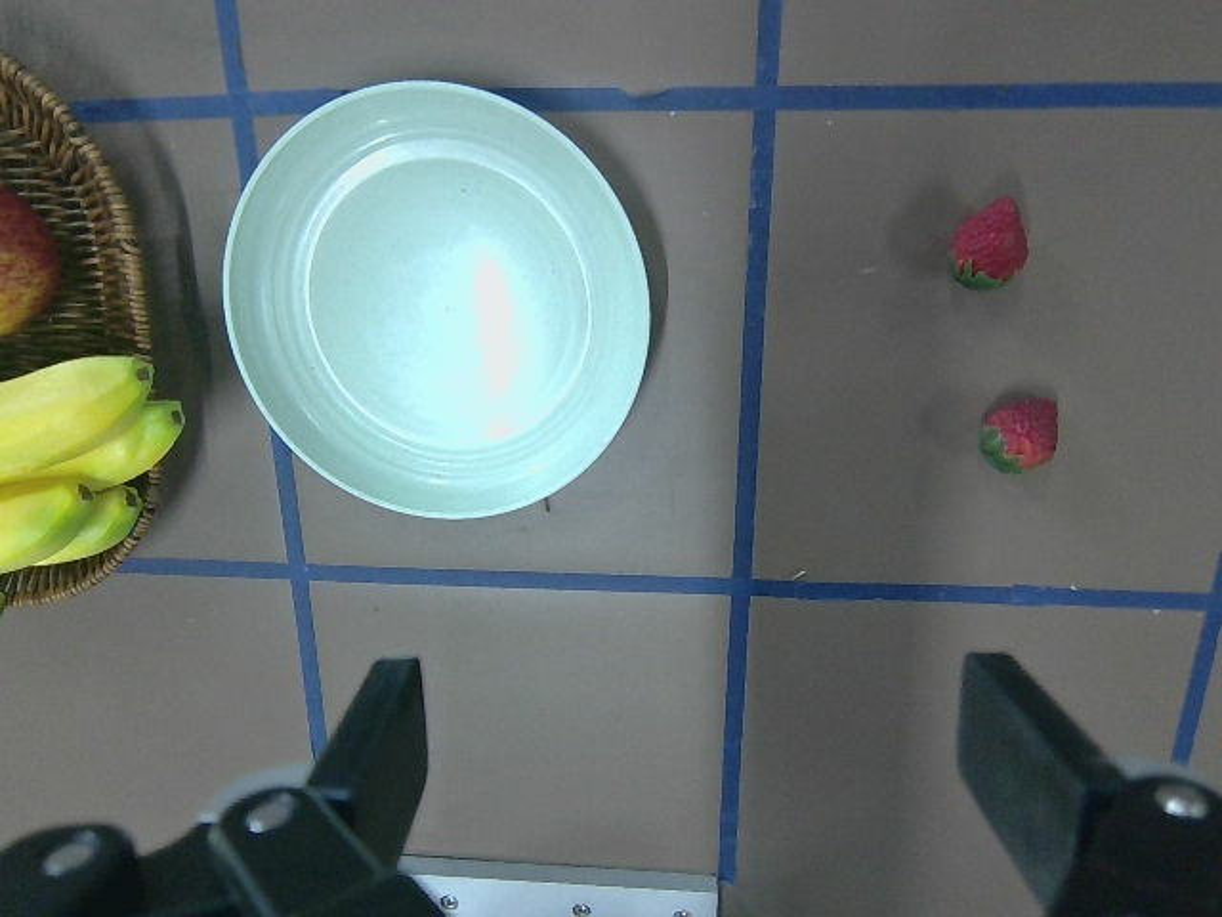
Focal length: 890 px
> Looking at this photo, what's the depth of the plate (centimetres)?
Approx. 41.9 centimetres.
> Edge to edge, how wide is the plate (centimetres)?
Approx. 19.4 centimetres.
